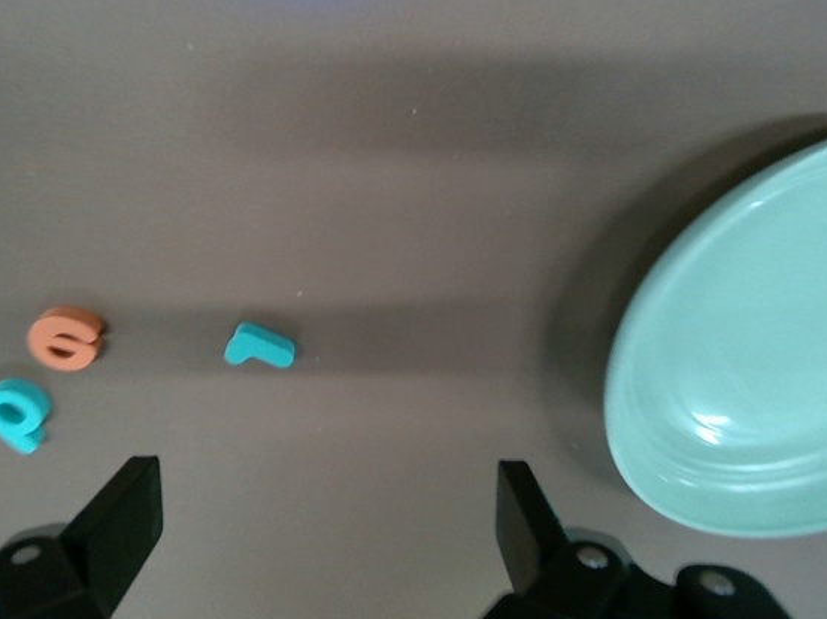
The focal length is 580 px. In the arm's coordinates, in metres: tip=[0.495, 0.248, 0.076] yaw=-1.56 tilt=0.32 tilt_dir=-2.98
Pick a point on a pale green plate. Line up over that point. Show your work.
Pale green plate: pixel (724, 396)
Where the gripper would land: (334, 326)
Error right in the image ≈ 0.176 m
Error up in the image ≈ -0.042 m
Image right, in the arm's axes = (cos(yaw), sin(yaw)) = (cos(-1.56), sin(-1.56)) = (0.011, -1.000)
Image up, in the arm's axes = (-sin(yaw), cos(yaw)) = (1.000, 0.011)
Move = error right * image right + error up * image up = 0.176 * (0.011, -1.000) + (-0.042) * (1.000, 0.011) = (-0.040, -0.176) m
Goal = tip + move = (0.495, 0.248) + (-0.040, -0.176) = (0.455, 0.072) m
Distance to move = sqrt((-0.040)^2 + (-0.176)^2) = 0.180 m
Lined up already (within 0.02 m)? 0.180 >= 0.02, so no
